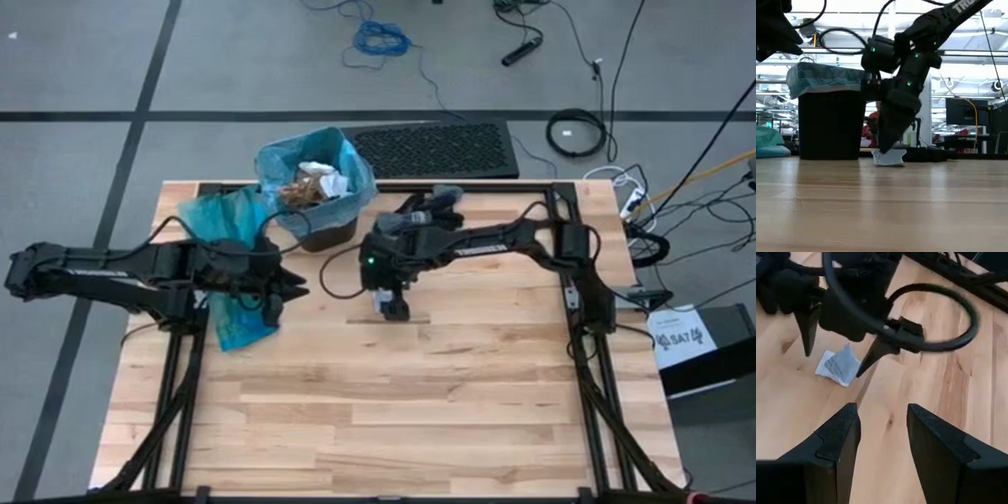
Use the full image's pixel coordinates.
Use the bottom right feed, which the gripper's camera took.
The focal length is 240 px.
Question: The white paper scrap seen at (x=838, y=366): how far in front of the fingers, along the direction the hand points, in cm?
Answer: Approx. 24 cm.

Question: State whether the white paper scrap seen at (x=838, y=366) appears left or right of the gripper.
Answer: My answer: left.

